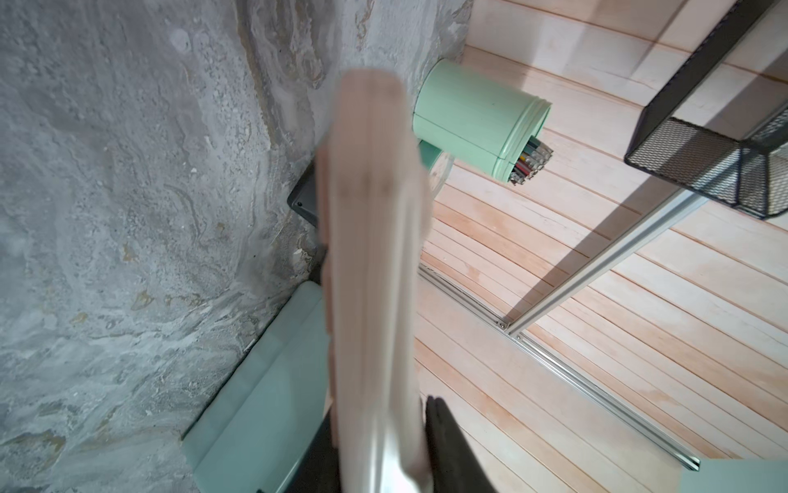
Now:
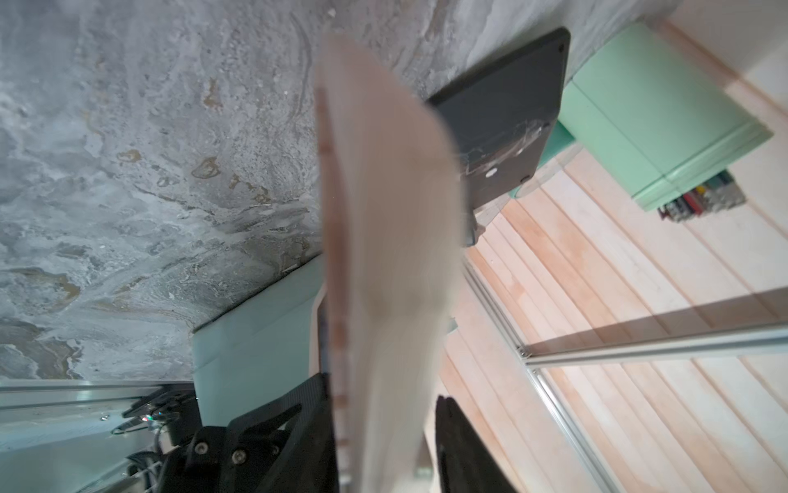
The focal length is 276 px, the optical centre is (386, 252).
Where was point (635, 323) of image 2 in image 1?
[565, 261]
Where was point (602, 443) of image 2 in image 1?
[596, 372]
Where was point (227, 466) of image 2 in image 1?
moved
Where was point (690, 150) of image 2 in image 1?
[504, 135]
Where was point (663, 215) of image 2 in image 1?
[513, 182]
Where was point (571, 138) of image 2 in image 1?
[439, 149]
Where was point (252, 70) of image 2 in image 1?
[151, 226]
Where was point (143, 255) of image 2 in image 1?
[112, 387]
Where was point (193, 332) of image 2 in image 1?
[182, 439]
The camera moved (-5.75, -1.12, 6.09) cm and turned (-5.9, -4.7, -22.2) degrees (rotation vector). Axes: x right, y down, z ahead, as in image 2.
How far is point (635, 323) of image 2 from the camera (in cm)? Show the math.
Same point in image 1: (565, 261)
Lens distortion: small
Corrected for the turn = (565, 261) rotated by (5.9, 4.7, 22.2) degrees = (584, 308)
Parallax in x = 584 − 635 = -51 px
Pixels from centre = 584 − 386 = 198 px
Depth = (focal length × move right − pixels from centre × move ahead) ÷ parallax = (276 × (-5.75) − 198 × 6.09) ÷ (-51) = (-1587 − 1205.82) ÷ (-51) = -2792.82 ÷ (-51) = 54.8 cm
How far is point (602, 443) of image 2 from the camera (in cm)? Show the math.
Same point in image 1: (596, 372)
Lens distortion: small, but non-square pixels can throw off triangulation
Estimated depth ≈ 75.1 cm
